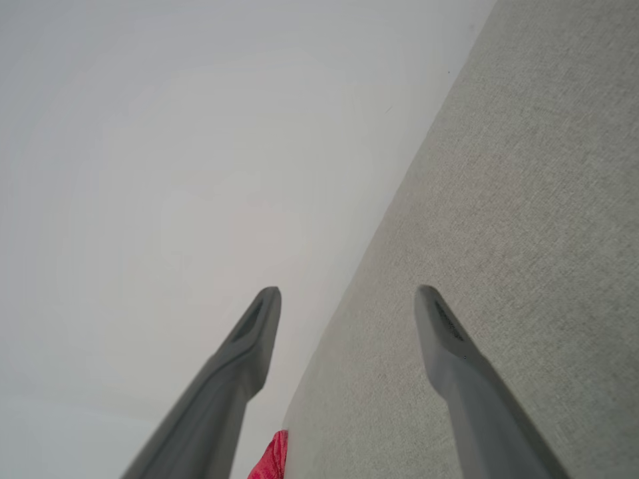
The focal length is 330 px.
> Depth of the point at (581, 279) from the viewer in mm? Answer in JSON.
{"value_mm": 142}
> distance from camera to the point at (213, 90) in mm? Answer in JSON.
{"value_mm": 519}
> i need the depth for the point at (584, 59)
(Unit: mm) Answer in JSON.
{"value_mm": 173}
> How far off is the point at (592, 336) from whoever took this picture in mm? Answer in JSON.
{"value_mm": 132}
> How far does the camera sit from the point at (626, 64) in mm? Answer in JSON.
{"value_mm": 147}
> Tell me how far it is between the point at (584, 59) and the point at (212, 273). (Unit: mm) Answer in JSON.
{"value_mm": 670}
> In three-dimensional space, how far apart are the point at (592, 336) and the point at (213, 90) in mm? Answer in JSON.
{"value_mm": 552}
> Is the point at (212, 273) nearer the camera than the point at (117, 384), or is it the reverse? Answer in JSON.
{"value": "point at (212, 273)"}
